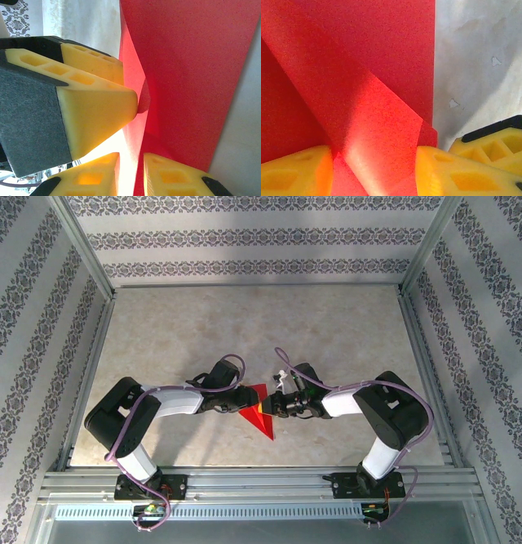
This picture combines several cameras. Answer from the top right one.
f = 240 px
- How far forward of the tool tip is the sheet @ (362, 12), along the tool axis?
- 0.9 inches.
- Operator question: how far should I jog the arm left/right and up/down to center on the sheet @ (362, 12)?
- Left: 0.2 inches, up: 2.0 inches.
